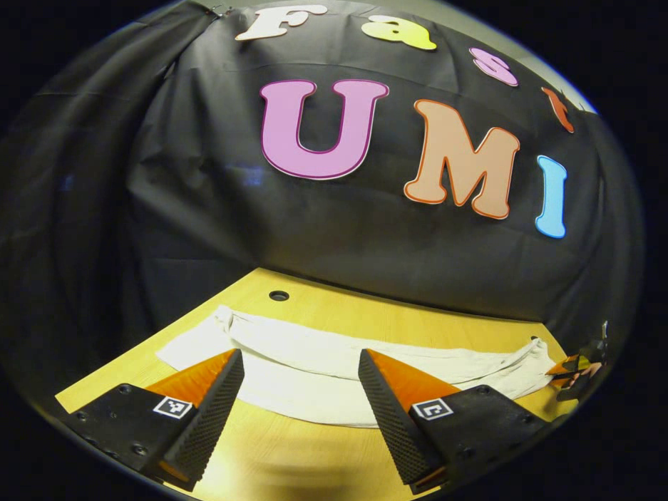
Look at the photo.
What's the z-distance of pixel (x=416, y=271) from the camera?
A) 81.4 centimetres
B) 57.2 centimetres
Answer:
B) 57.2 centimetres
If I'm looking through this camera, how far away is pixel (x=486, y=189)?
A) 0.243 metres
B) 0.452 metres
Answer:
B) 0.452 metres
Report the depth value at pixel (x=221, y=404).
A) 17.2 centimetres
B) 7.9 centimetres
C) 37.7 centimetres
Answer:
B) 7.9 centimetres
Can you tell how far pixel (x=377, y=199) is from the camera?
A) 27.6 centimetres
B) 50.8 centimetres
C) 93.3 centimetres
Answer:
B) 50.8 centimetres
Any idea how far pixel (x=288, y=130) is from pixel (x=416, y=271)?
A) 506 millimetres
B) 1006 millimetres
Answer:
A) 506 millimetres
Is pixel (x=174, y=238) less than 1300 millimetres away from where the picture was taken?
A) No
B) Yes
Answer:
B) Yes
